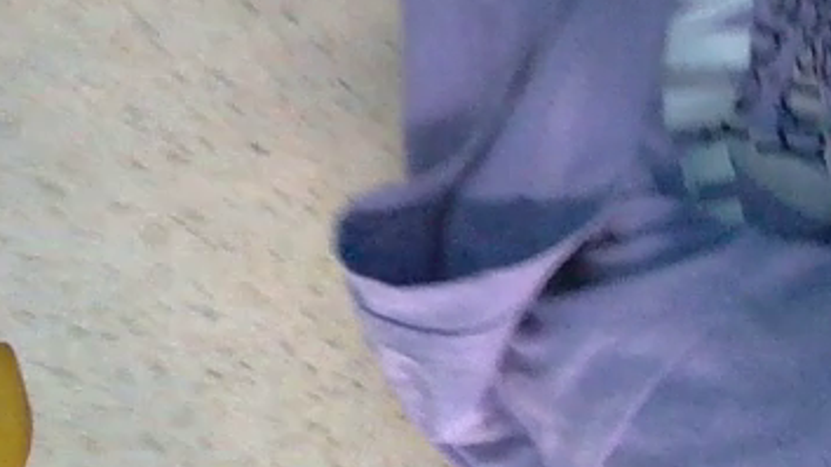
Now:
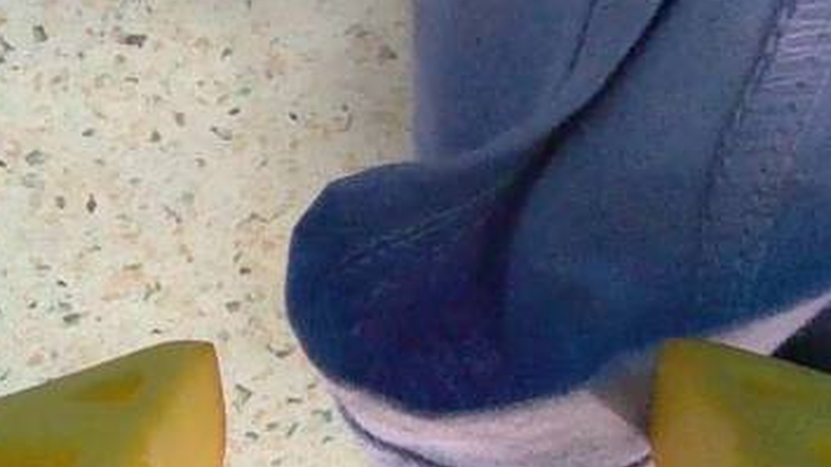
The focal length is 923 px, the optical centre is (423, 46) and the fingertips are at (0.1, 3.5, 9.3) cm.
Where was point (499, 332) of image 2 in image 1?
[433, 271]
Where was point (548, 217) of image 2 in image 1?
[458, 218]
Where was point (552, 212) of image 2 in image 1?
[460, 215]
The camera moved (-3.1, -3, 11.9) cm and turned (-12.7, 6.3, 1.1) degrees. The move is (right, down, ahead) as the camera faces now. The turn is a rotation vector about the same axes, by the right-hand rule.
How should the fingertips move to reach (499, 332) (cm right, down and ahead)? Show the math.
Match in image 1: (433, 271)
Lens distortion: small
Without the rotation = (433, 271) rotated by (12.7, -6.3, -1.1) degrees = (334, 63)
Parallax in y = 63 - 332 = -269 px
Pixels from centre = 63 - 46 = 17 px
Depth = (focal length * move down - pixels from centre * move ahead) / parallax = (923 * (-3) - 17 * 11.9) / (-269) = (-2769 - 202.3) / (-269) = -2971.3 / (-269) = 11.0 cm
Right of the camera = (x - centre x) * depth / focal length = (499 - 423) * 11.0 / 923 = 0.9 cm
Down from the camera = (y - centre y) * depth / focal length = (332 - 46) * 11.0 / 923 = 3.4 cm
Offset = (right, down, depth) - fingertips = (0.9, 3.4, 11.0) - (0.1, 3.5, 9.3) = (0.8, -0.1, 1.7) cm
Between the fingers? no
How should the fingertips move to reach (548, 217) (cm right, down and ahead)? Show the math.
Match in image 1: (458, 218)
Lens distortion: small
Without the rotation = (458, 218) rotated by (12.7, -6.3, -1.1) degrees = (358, 12)
Parallax in y = 12 - 217 = -205 px
Pixels from centre = 12 - 46 = -34 px
Depth = (focal length * move down - pixels from centre * move ahead) / parallax = (923 * (-3) - (-34) * 11.9) / (-205) = (-2769 - (-404.6)) / (-205) = -2364.4 / (-205) = 11.5 cm
Right of the camera = (x - centre x) * depth / focal length = (548 - 423) * 11.5 / 923 = 1.6 cm
Down from the camera = (y - centre y) * depth / focal length = (217 - 46) * 11.5 / 923 = 2.1 cm
Offset = (right, down, depth) - fingertips = (1.6, 2.1, 11.5) - (0.1, 3.5, 9.3) = (1.5, -1.4, 2.2) cm
Between the fingers? no
